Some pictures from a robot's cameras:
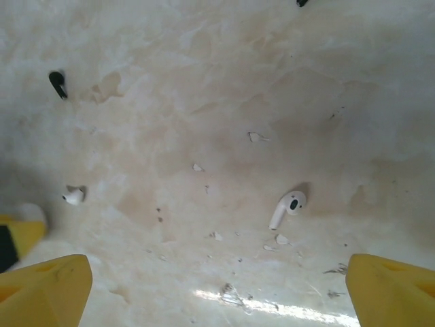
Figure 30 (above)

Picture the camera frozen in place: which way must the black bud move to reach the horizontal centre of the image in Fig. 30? Right
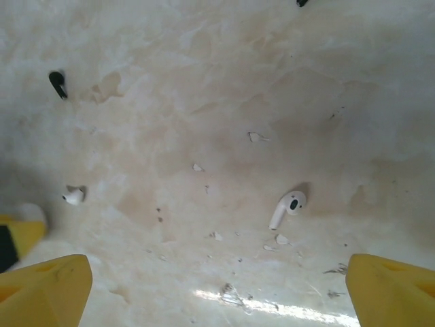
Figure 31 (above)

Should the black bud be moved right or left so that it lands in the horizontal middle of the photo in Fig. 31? Right
